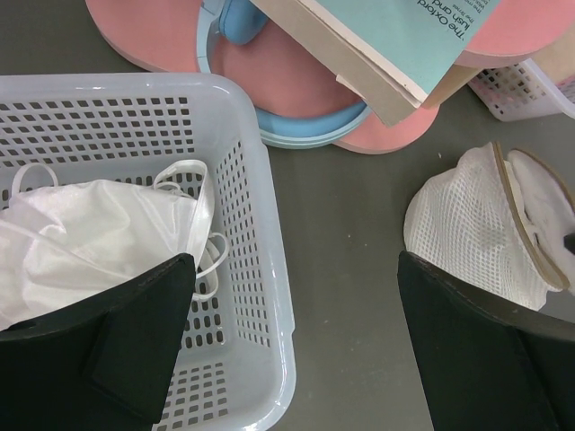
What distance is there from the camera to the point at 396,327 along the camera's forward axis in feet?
1.232

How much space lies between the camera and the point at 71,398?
0.070m

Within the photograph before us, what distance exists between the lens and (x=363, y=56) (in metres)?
0.169

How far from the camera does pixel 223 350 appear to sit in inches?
12.92

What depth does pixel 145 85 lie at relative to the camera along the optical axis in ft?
0.848

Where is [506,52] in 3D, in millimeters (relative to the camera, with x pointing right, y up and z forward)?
(136, 104, 220)

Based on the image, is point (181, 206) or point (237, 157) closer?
point (237, 157)

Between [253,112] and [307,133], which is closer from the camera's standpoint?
[253,112]

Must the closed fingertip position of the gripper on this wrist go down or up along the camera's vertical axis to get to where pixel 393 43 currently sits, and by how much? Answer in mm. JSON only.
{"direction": "up", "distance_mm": 104}

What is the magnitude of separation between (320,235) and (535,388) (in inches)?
12.30

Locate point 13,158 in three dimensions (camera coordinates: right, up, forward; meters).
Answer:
(-0.241, 0.050, 0.299)

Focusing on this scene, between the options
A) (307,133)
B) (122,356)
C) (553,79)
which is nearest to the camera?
(122,356)

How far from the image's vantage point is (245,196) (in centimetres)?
27.7

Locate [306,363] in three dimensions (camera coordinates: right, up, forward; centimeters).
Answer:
(1.5, -14.7, 35.0)

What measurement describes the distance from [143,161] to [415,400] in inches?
14.57

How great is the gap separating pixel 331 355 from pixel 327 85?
0.281m

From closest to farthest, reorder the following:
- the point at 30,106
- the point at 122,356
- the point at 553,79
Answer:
the point at 122,356
the point at 30,106
the point at 553,79

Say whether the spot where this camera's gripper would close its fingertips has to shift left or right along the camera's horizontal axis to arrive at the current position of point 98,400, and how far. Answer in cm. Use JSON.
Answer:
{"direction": "left", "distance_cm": 4.5}

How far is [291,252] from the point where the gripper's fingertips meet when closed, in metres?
0.217

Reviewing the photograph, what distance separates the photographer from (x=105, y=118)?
0.280m

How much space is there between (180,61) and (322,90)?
14.7 cm

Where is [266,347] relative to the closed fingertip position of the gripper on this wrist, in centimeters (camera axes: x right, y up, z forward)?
(-2.0, -7.9, 11.4)

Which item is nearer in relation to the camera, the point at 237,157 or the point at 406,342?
the point at 237,157

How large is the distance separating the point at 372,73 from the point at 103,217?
9.51 inches

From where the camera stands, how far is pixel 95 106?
264 millimetres

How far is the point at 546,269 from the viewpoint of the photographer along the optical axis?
0.300 m

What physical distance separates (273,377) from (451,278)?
0.177m
